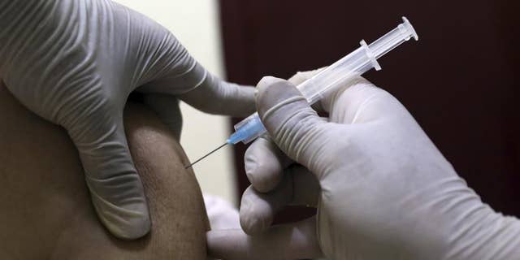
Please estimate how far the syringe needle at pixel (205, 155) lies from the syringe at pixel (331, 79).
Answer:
6.5 cm
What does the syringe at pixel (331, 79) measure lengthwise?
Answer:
11.1 cm
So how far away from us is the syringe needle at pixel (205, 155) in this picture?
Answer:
33.7 cm
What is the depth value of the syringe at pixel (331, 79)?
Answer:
32.0 cm
